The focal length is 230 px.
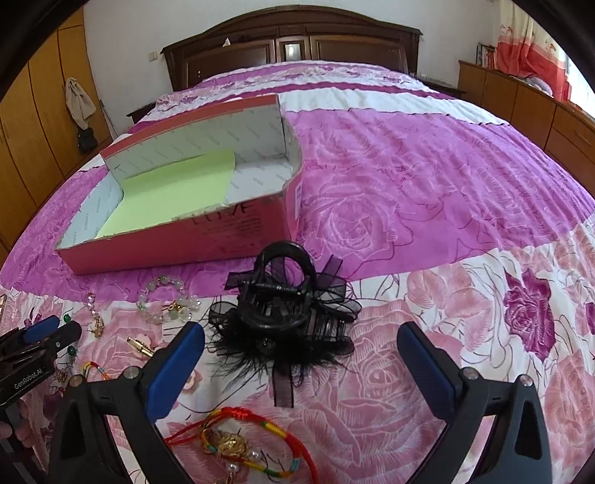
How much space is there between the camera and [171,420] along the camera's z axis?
3.74 inches

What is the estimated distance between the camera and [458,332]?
11.2 cm

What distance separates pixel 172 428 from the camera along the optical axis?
0.299 ft

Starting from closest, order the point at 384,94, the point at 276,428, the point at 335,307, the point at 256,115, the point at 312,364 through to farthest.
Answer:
the point at 276,428, the point at 312,364, the point at 335,307, the point at 256,115, the point at 384,94

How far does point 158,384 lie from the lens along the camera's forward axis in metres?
0.058

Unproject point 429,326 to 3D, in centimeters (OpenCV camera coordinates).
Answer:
(8.1, 5.1, 12.0)

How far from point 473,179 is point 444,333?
22.8cm

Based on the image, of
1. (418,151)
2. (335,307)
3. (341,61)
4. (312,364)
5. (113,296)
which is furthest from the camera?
(341,61)

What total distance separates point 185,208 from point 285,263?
5.61 inches

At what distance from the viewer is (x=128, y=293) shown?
0.164m

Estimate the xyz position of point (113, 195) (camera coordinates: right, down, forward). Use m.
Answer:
(-0.277, -0.076, 0.267)

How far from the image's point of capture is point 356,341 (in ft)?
0.407

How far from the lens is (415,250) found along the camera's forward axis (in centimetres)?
16.2

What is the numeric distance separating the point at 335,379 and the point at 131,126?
2553 mm

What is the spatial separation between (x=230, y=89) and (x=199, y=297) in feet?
3.641

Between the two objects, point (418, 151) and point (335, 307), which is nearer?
point (335, 307)

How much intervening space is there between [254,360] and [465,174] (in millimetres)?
313

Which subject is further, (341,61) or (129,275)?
(341,61)

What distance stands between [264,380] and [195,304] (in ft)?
0.247

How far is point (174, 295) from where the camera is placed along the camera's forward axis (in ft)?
0.525

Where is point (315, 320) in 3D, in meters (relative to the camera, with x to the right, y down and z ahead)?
(0.011, 0.046, 0.133)

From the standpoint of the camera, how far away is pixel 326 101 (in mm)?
497
